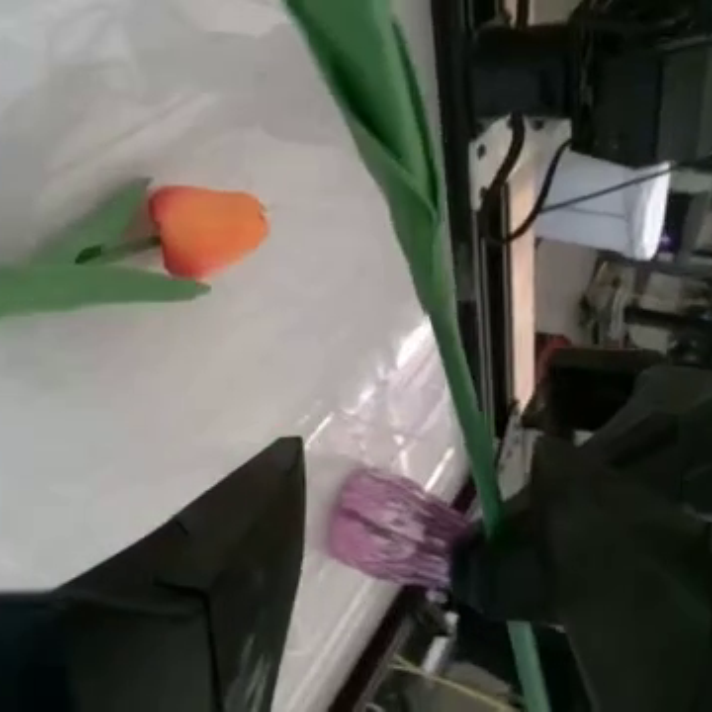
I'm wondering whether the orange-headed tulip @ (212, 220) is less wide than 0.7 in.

no

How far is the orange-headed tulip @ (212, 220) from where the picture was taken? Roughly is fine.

about 23 cm

